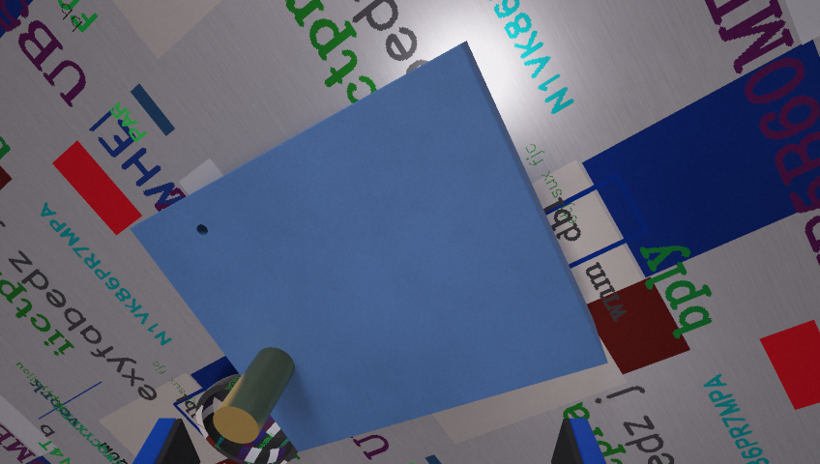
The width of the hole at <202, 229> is 0.2 inches.
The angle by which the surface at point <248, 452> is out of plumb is 12 degrees.
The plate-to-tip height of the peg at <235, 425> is 1.4 inches.
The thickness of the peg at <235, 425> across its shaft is 0.7 inches.
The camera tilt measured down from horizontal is 65 degrees.
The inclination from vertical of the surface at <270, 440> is 90 degrees.
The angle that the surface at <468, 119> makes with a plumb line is 90 degrees.
